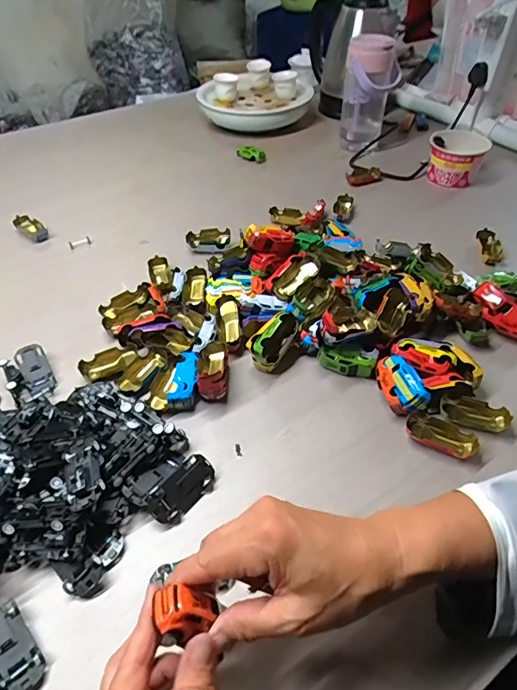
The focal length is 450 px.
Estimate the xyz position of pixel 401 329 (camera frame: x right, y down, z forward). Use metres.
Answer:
(0.158, -0.017, 0.500)

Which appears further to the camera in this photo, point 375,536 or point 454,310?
point 454,310

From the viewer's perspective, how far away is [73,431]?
0.413 meters

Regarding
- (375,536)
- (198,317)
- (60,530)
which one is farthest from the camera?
(198,317)

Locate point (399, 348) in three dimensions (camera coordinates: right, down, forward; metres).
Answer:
(0.153, 0.004, 0.489)

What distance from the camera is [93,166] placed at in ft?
2.908

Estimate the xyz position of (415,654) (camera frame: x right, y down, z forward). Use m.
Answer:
(0.109, 0.215, 0.314)

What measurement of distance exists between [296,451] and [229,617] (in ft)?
0.594

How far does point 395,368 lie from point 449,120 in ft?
2.076

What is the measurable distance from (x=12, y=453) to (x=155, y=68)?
83.50 inches

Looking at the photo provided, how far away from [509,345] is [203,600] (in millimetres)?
423

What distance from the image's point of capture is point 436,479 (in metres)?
0.410

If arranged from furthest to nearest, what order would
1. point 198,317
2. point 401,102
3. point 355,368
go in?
1. point 401,102
2. point 198,317
3. point 355,368

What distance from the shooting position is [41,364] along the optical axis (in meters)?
0.502

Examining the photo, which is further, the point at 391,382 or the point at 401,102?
the point at 401,102

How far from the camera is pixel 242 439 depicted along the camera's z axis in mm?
444

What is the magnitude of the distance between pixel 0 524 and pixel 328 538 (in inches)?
10.16

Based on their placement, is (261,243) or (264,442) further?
(261,243)

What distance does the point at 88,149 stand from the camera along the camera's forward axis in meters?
0.919

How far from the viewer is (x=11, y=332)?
22.09 inches

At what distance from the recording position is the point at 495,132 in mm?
763

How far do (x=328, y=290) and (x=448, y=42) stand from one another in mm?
707

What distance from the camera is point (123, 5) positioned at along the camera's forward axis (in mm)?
1912
